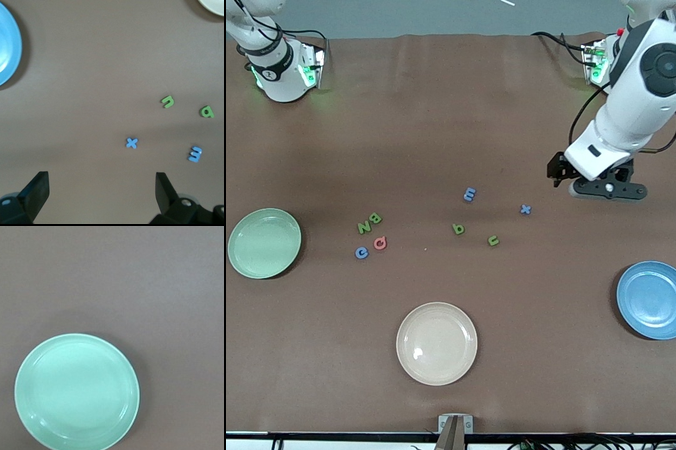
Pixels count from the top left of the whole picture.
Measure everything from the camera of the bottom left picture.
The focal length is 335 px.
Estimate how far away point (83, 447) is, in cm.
55.4
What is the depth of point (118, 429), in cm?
55.1
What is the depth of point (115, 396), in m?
0.552
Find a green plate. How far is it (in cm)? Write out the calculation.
Location: (78, 394)
Edges: (14, 394), (139, 394)
Span in the image = 139 − 14 = 125 px
Actual span ≈ 20.0 cm
Distance = focal length × actual span ÷ span in the image = 335 × 20.0 ÷ 125 = 53.6 cm
